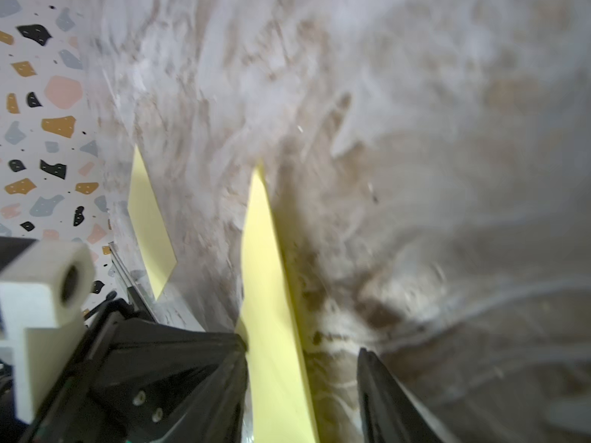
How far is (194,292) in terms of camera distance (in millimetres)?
243

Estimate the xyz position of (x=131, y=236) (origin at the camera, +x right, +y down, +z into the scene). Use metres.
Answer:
(-0.263, 0.022, 0.418)

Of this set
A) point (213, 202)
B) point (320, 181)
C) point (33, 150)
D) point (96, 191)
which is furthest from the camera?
point (96, 191)

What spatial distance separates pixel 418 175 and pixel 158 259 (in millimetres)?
322

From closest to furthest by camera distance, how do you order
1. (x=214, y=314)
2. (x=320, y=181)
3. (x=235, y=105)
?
(x=320, y=181) < (x=235, y=105) < (x=214, y=314)

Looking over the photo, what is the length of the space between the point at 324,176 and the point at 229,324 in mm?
144

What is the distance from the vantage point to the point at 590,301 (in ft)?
0.178

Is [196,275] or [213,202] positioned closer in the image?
[213,202]

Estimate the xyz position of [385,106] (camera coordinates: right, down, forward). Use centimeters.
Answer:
(2.9, -3.4, 8.0)

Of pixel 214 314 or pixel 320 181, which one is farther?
pixel 214 314

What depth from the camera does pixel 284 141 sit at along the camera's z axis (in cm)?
11.7

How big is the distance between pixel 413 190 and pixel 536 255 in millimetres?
33

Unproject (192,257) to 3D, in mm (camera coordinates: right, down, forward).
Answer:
(-92, 30, 231)

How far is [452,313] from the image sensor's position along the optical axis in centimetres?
7.6

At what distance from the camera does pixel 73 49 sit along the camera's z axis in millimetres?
518

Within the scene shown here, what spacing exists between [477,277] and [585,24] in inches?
2.19

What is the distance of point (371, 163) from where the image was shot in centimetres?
8.7

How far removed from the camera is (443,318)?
78mm

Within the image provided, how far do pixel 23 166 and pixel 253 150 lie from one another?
0.638m

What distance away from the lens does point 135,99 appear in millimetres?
274

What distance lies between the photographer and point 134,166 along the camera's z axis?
32.4cm

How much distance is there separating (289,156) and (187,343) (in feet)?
0.433

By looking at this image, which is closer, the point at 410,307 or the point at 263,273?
the point at 410,307
